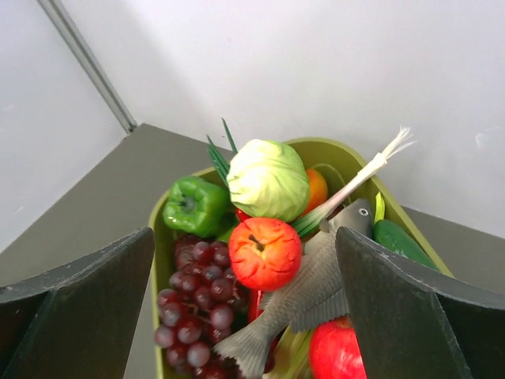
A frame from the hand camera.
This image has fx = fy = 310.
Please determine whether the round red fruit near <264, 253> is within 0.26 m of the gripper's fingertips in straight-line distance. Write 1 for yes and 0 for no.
1

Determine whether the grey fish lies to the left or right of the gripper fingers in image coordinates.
right

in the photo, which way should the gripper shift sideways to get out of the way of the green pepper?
right

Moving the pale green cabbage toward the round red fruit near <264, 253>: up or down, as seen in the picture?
down

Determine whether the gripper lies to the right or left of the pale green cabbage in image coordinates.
left

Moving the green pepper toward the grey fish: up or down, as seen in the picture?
down

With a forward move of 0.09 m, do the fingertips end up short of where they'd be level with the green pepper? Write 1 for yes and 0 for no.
1

